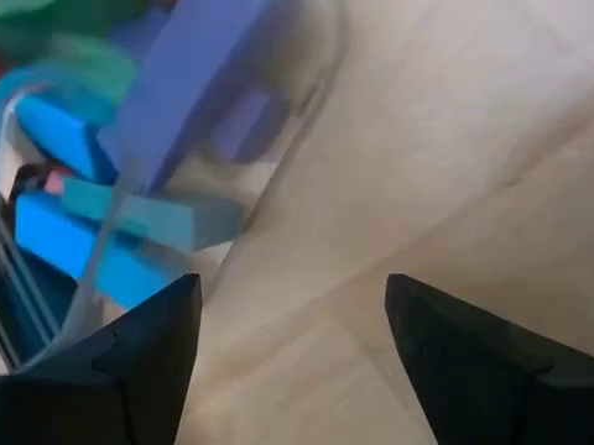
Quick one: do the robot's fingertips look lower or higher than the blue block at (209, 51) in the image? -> Lower.
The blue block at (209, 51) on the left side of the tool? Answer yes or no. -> Yes.
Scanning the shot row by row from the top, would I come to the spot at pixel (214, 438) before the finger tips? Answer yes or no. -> No.
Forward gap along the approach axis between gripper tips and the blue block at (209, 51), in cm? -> 2.6 centimeters.
